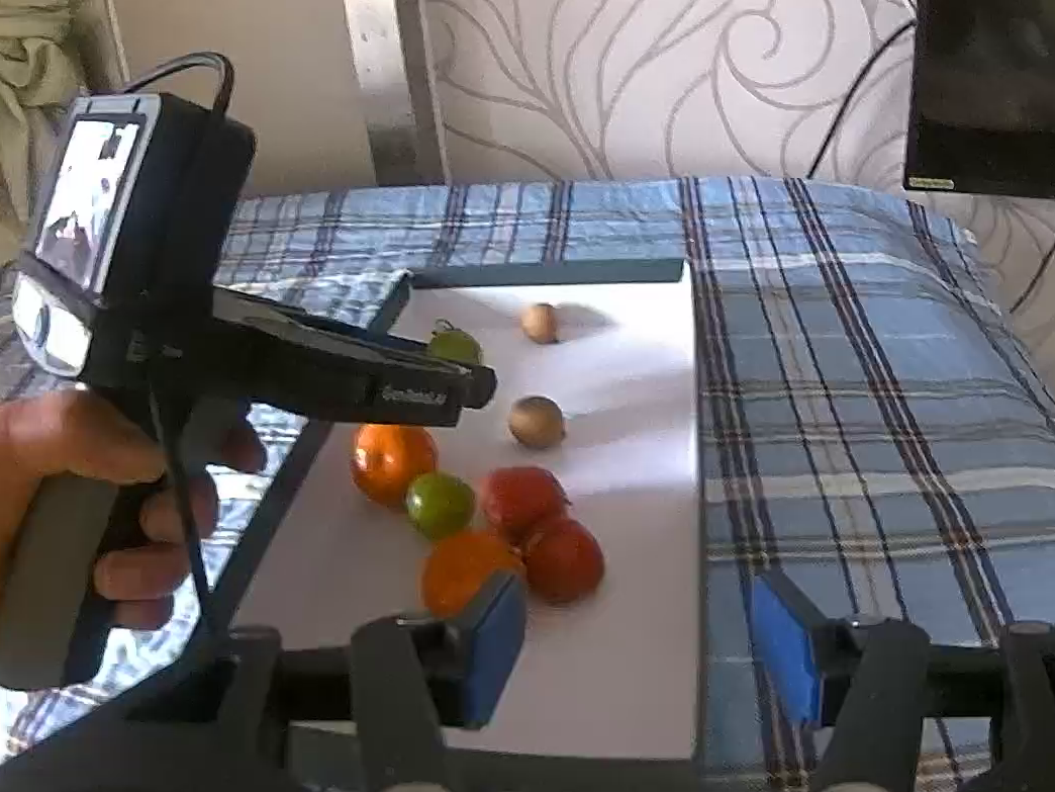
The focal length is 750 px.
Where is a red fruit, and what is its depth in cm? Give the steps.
Location: (561, 550)
Endpoints: (549, 519), (575, 598)
Size in pixels = √((575 - 549)² + (598 - 519)²) = 83 px
Actual size ≈ 3.1 cm
Distance from the camera = focal length · actual size / size in pixels = 750 · 3.1 / 83 = 28.0 cm
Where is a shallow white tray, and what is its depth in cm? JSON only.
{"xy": [605, 678], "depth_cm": 24.9}
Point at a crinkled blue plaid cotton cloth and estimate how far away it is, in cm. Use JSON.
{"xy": [891, 454], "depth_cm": 34.3}
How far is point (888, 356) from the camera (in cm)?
40.8
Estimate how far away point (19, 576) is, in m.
0.149
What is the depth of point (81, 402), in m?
0.158
